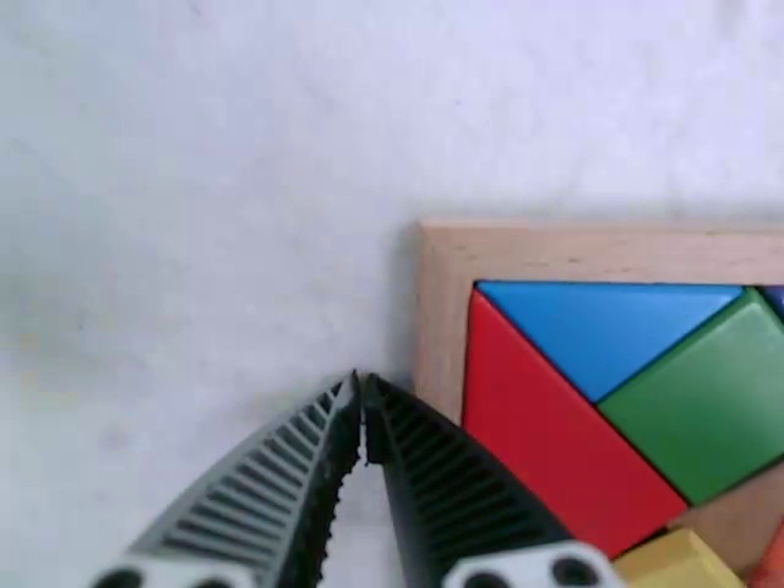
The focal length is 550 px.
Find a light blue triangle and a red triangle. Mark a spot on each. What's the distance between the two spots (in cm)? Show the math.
Light blue triangle: at (600, 331), depth ≈ 10.0 cm
Red triangle: at (527, 413), depth ≈ 10.6 cm
Difference across the image ≈ 2.0 cm
Depth difference = 10.6 − 10.0 = 0.6 cm
Straight-line distance = √(difference across the image² + depth difference²) = √(2.0² + 0.6²) = 2.1 cm
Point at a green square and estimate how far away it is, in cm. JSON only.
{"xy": [701, 413], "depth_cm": 10.4}
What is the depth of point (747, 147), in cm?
9.8
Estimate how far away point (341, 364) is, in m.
0.113
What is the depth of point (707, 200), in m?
0.101
